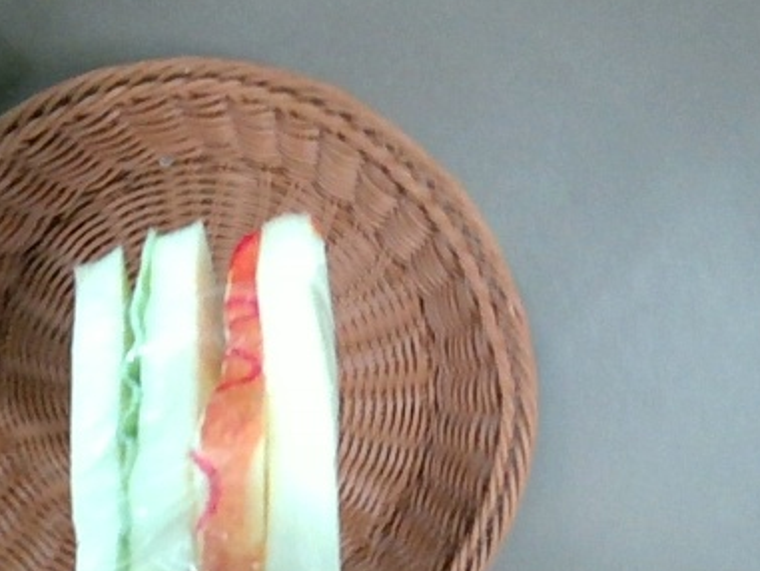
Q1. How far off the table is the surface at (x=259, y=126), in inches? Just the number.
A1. 1.5

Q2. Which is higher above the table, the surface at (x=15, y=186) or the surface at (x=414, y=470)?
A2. surface at (x=15, y=186)

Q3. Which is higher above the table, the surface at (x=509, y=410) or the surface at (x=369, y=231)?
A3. surface at (x=509, y=410)

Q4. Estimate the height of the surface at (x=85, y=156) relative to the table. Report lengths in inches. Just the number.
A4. 1.2

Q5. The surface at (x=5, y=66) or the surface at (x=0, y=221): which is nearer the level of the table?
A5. surface at (x=5, y=66)

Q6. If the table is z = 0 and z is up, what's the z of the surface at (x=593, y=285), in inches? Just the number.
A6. 0.0

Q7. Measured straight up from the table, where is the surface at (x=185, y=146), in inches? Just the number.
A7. 0.8

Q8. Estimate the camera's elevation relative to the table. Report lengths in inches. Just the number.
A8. 14.8

